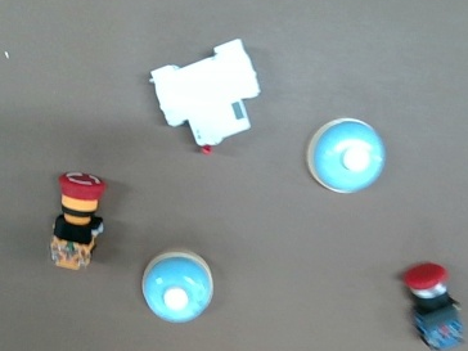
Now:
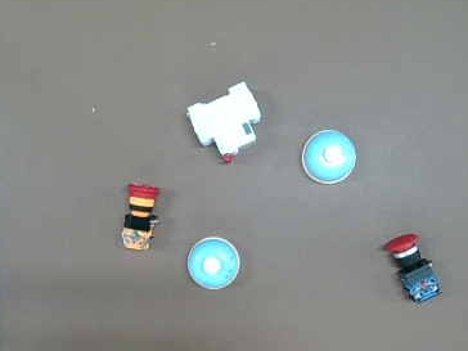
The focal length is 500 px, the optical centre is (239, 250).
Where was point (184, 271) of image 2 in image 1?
[137, 295]
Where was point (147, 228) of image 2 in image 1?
[86, 240]
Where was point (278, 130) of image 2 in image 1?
[279, 110]
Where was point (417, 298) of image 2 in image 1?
[433, 345]
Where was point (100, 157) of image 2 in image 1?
[19, 128]
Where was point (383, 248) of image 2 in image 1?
[399, 277]
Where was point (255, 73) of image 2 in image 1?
[253, 22]
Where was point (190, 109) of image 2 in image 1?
[156, 74]
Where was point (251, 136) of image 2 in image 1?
[243, 123]
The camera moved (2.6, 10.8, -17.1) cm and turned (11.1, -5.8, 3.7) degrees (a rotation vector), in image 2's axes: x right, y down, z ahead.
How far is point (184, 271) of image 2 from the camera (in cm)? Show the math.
Same point in image 1: (137, 295)
Lens distortion: small
Corrected for the turn = (137, 295) rotated by (-11.1, 5.8, -3.7) degrees = (192, 399)
Parallax in y = 399 - 271 = 128 px
Pixels from centre = 399 - 250 = 149 px
Depth = (focal length × move down - pixels from centre × move ahead) / parallax = (500 × 10.8 - 149 × (-17.1)) / 128 = (5400 - (-2547.9)) / 128 = 7947.9 / 128 = 62.1 cm
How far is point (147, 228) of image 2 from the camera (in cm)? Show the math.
Same point in image 1: (86, 240)
Lens distortion: small
Corrected for the turn = (86, 240) rotated by (-11.1, 5.8, -3.7) degrees = (141, 345)
Parallax in y = 345 - 228 = 117 px
Pixels from centre = 345 - 250 = 95 px
Depth = (focal length × move down - pixels from centre × move ahead) / parallax = (500 × 10.8 - 95 × (-17.1)) / 117 = (5400 - (-1624.5)) / 117 = 7024.5 / 117 = 60.0 cm
